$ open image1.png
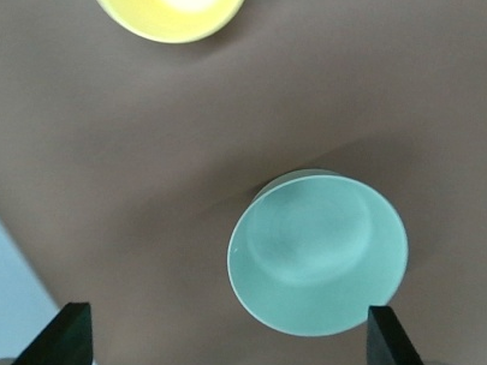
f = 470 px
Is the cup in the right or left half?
right

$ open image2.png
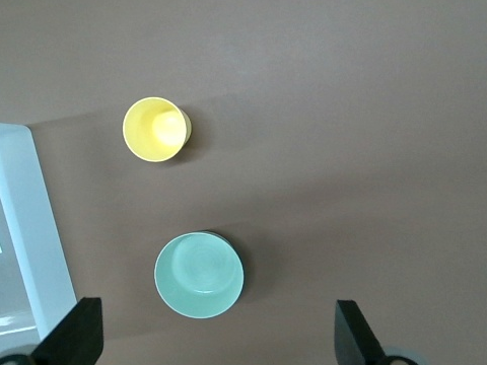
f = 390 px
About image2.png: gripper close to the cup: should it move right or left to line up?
left

